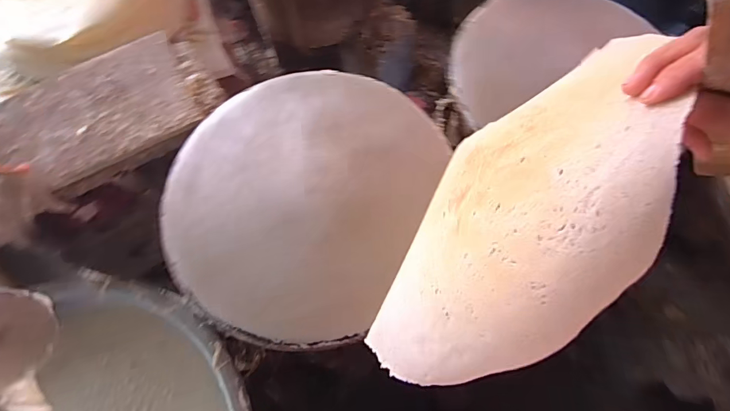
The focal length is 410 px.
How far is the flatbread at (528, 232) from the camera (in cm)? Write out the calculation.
Endpoints: (389, 373), (694, 93)
Actual span ≈ 37.4 cm
Span in pixels = √((694 − 389)² + (373 − 93)²) = 414 px
Depth = focal length × actual span / span in pixels = 410 × 37.4 / 414 = 37.0 cm
